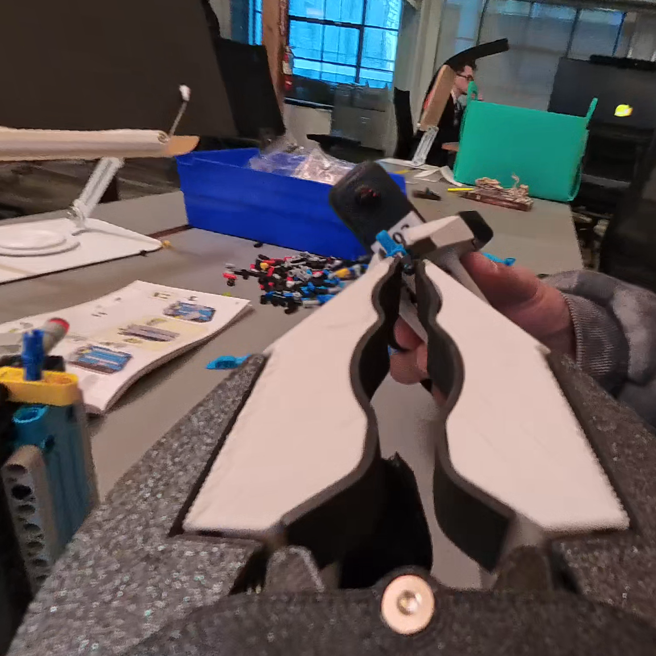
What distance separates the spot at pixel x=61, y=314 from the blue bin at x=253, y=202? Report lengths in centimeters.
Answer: They're about 29.5 centimeters apart.
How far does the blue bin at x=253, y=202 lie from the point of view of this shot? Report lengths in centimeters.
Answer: Roughly 65.5 centimeters from the viewpoint.
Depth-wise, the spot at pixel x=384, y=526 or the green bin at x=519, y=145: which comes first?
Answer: Closer: the spot at pixel x=384, y=526
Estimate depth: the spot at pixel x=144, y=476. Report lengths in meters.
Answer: I'd estimate 0.078 meters.
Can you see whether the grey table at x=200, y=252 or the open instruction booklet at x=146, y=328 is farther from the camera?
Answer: That would be the grey table.
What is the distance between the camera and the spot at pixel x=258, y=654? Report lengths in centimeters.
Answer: Its depth is about 5.1 centimeters.
